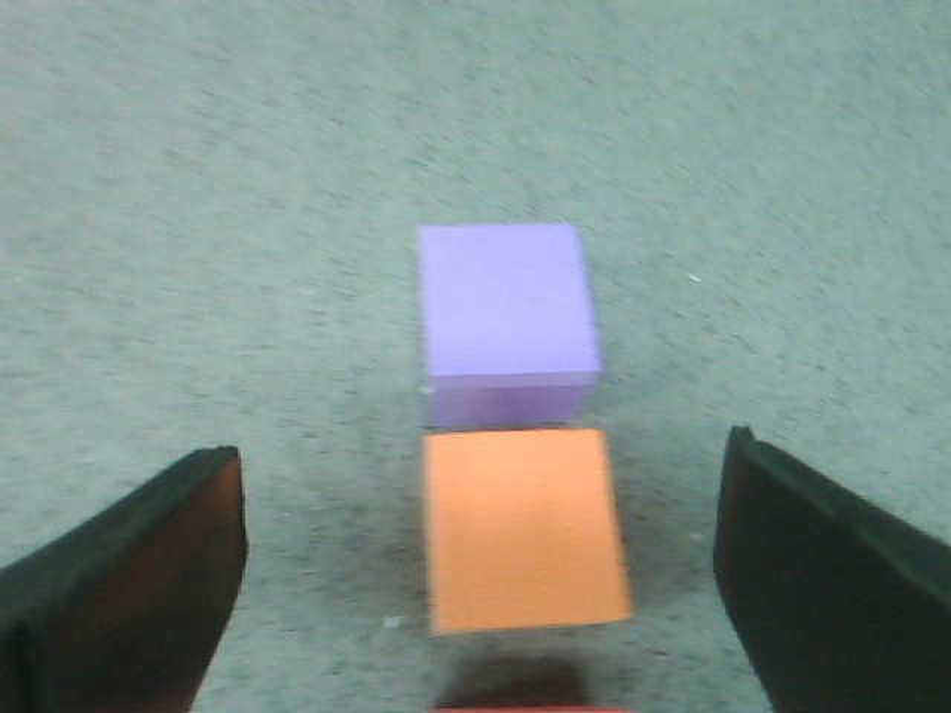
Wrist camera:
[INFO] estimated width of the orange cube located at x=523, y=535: 0.060m
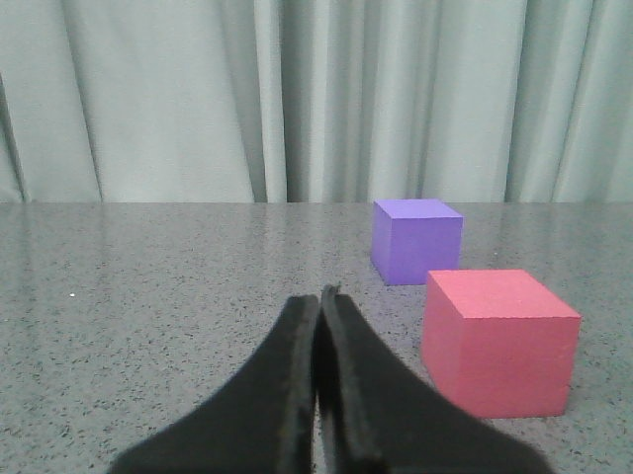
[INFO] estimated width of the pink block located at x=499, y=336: 0.083m
